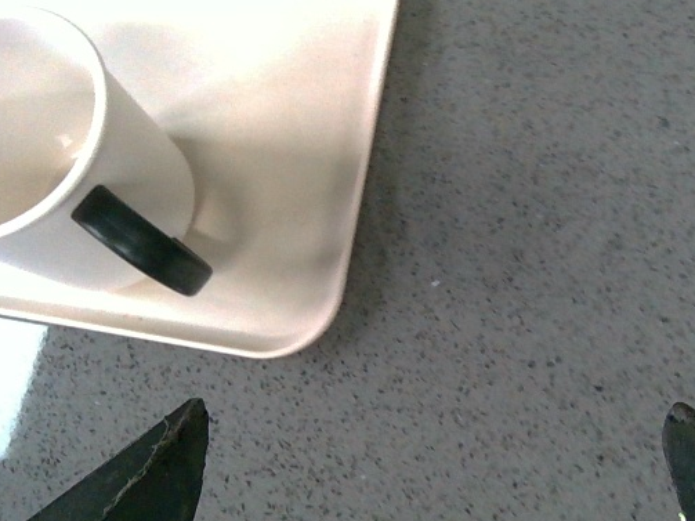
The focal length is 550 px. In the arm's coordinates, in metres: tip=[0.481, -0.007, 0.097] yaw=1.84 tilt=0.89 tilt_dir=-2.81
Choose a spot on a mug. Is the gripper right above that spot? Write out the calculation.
Mug: pixel (73, 190)
Where the gripper would land: (431, 466)
Gap right in the picture ≈ -0.118 m
Gap up in the picture ≈ 0.081 m
Picture right, in the arm's axes = (cos(yaw), sin(yaw)) = (cos(1.84), sin(1.84)) = (-0.266, 0.964)
Picture up, in the arm's axes = (-sin(yaw), cos(yaw)) = (-0.964, -0.266)
Move = gap right · picture right + gap up · picture up = -0.118 · (-0.266, 0.964) + 0.081 · (-0.964, -0.266) = (-0.047, -0.135) m
Target = tip + move = (0.481, -0.007) + (-0.047, -0.135) = (0.434, -0.142) m
Length of the move = √((-0.047)² + (-0.135)²) = 0.143 m
Lined up (within 0.02 m)? 0.143 ≥ 0.02, so no
